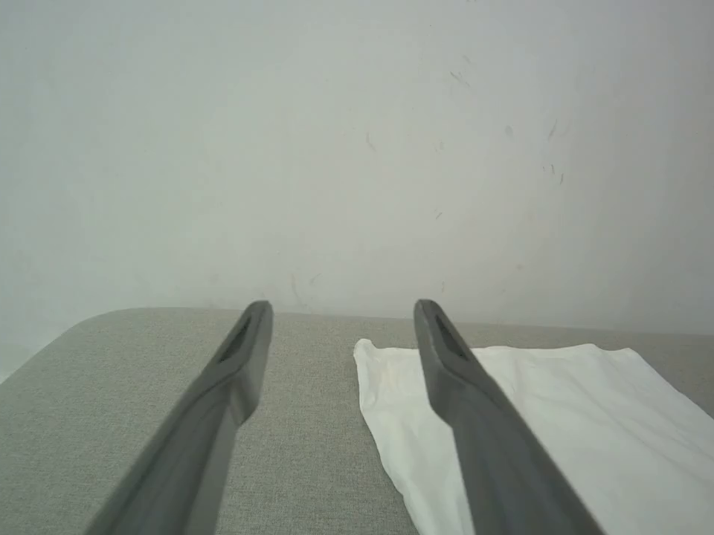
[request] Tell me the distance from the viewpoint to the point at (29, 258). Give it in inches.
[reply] About 25.3 in.
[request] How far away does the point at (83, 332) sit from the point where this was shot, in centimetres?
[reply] About 47.2 cm.
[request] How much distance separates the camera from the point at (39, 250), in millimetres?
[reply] About 635 mm.
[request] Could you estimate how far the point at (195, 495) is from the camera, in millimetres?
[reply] About 58 mm.
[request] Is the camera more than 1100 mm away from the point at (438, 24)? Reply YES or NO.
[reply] NO.
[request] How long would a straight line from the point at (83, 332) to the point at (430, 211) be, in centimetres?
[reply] About 51.9 cm.
